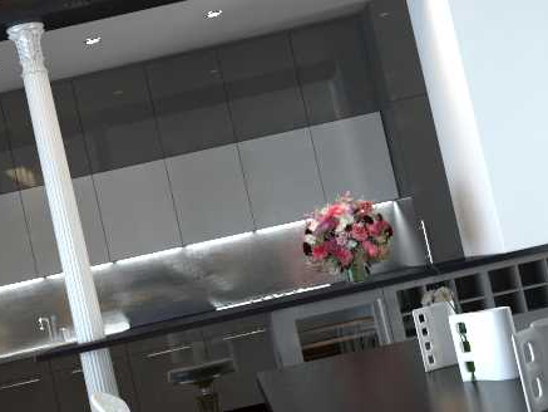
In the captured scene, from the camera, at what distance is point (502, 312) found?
2826 millimetres

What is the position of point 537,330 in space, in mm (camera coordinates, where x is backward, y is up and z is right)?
(-2320, -257, 538)

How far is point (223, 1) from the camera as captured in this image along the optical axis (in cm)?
772

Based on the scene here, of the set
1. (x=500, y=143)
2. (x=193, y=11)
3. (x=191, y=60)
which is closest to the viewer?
(x=500, y=143)

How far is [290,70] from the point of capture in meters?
9.06

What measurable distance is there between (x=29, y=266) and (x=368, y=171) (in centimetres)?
283

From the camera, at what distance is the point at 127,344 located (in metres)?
8.43

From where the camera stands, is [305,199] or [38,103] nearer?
[38,103]

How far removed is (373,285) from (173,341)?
260 cm

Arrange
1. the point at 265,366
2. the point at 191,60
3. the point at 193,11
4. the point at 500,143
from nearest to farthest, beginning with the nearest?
1. the point at 500,143
2. the point at 193,11
3. the point at 265,366
4. the point at 191,60

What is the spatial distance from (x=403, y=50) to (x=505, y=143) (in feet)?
8.13

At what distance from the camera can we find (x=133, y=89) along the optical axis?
29.5 ft

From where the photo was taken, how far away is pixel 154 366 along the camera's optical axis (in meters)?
8.43

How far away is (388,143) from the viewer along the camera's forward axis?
29.8 ft

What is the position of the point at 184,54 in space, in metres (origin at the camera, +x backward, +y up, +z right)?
(-9.02, 1.22, -0.72)

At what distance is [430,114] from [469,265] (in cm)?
257

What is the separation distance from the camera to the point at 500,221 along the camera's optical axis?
6.36 metres

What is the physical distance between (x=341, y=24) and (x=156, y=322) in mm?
2852

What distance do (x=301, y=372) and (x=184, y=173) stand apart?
4992mm

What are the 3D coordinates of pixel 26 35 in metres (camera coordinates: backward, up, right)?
(-6.70, 1.03, -1.50)

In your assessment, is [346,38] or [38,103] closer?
[38,103]

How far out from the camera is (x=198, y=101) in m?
9.00

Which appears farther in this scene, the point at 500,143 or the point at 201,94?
the point at 201,94
